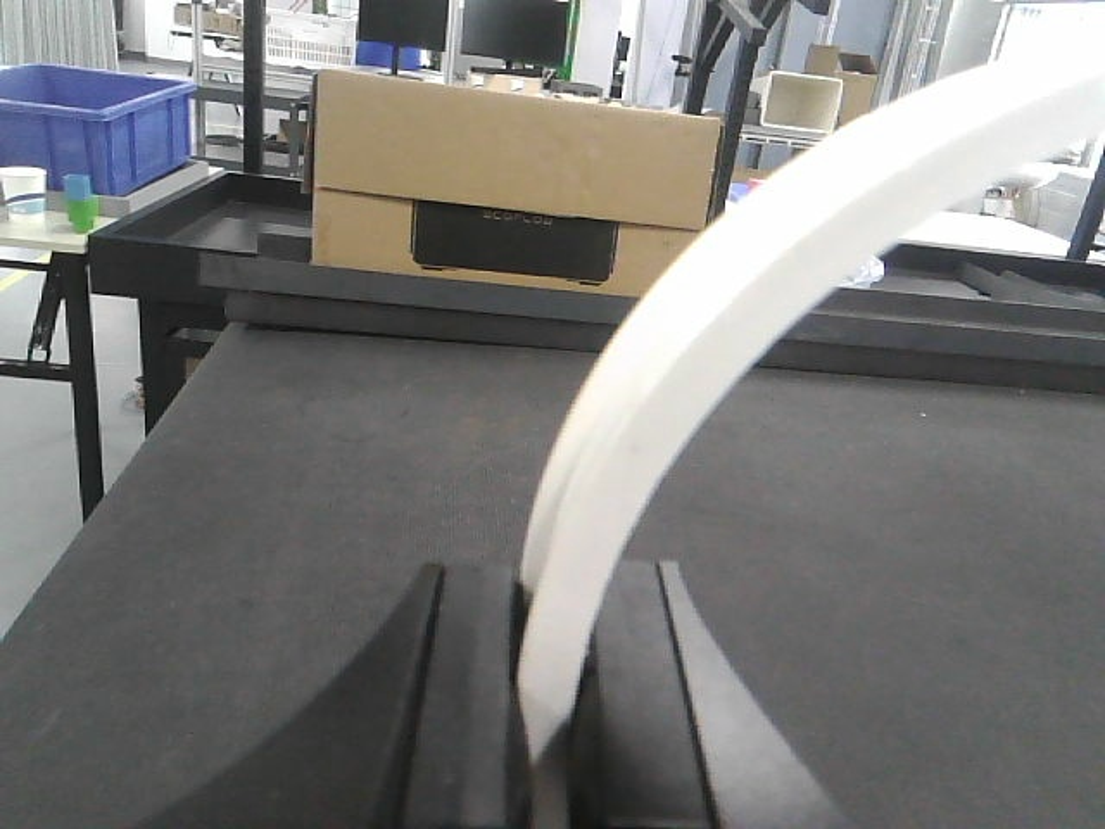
In the real world, how long is the cardboard box located at (458, 182)?
I'd say 44.2 cm.
what depth is the cardboard box located at (458, 182) at
Its depth is about 94.0 cm.
Let me know the depth of the blue bin located at (113, 128).
136.9 cm, roughly.
narrower than 8 cm, the cardboard box located at (458, 182)? True or false?
False
Kindly provide the distance between the blue bin located at (113, 128) and the cardboard box located at (458, 182).
Straight line: 74.9 cm.
